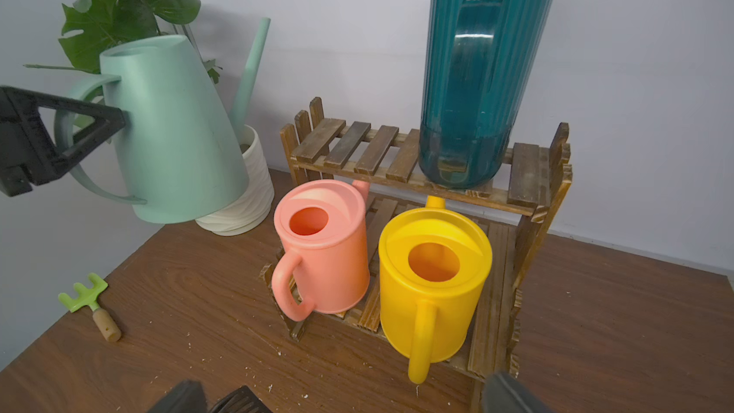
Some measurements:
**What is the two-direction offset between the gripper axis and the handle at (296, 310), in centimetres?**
left 4.3 centimetres, down 12.6 centimetres

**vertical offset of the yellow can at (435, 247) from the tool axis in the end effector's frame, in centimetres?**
down 4.1 centimetres

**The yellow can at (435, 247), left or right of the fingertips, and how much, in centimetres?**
right 8.5 centimetres

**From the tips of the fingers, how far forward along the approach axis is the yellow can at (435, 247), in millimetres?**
158 millimetres

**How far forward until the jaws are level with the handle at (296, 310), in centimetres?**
17.8 centimetres

